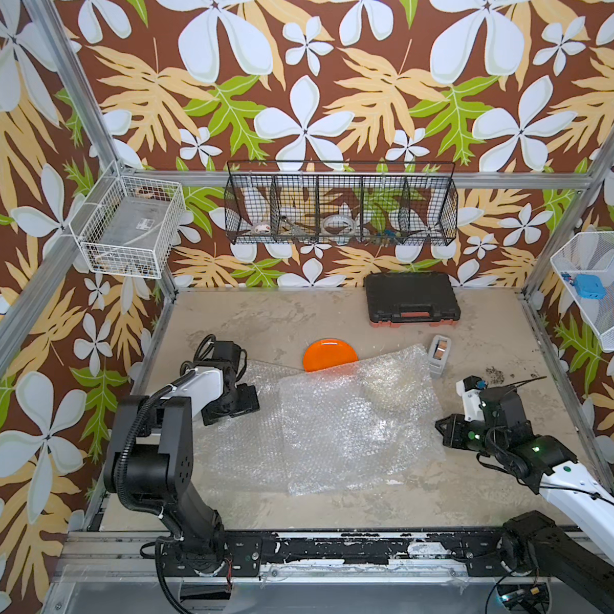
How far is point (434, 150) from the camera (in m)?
0.91
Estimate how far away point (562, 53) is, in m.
0.76
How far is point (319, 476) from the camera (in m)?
0.83
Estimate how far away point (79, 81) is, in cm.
77.4
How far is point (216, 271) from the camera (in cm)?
121.9
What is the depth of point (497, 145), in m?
0.90
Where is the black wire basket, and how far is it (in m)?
(275, 203), 0.983 m
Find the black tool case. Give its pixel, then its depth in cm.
(397, 299), 120.8 cm
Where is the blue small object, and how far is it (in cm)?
(591, 286), 87.4 cm
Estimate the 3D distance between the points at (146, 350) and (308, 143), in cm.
75.4
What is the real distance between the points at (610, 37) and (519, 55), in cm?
17.3
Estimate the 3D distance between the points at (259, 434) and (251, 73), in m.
0.80
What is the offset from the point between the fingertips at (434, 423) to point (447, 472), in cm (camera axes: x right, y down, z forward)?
3.8, 11.8, 2.9
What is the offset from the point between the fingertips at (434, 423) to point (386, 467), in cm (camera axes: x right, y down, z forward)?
-10.8, 9.7, -0.2
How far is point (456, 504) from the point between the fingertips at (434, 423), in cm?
18.0
